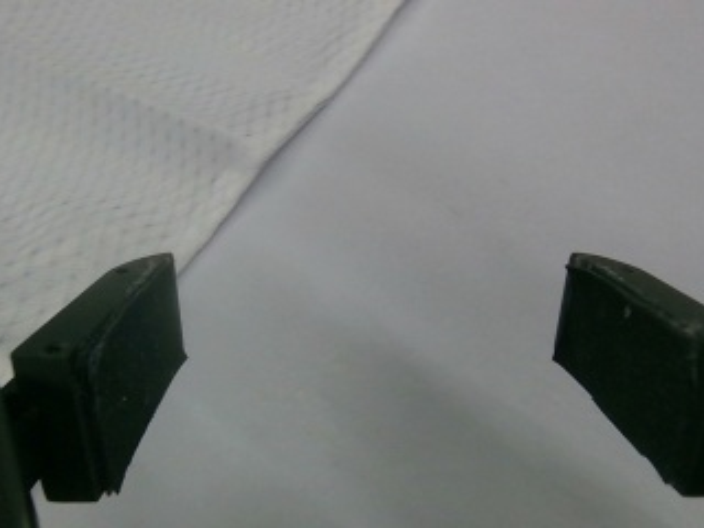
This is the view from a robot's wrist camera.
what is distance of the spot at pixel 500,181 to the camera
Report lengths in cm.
17.0 centimetres or so.
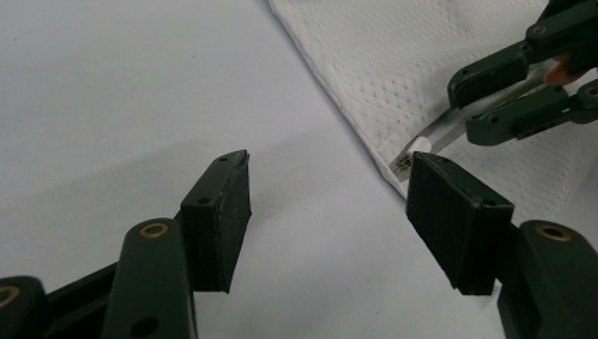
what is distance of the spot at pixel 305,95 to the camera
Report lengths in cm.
16.3 centimetres or so.
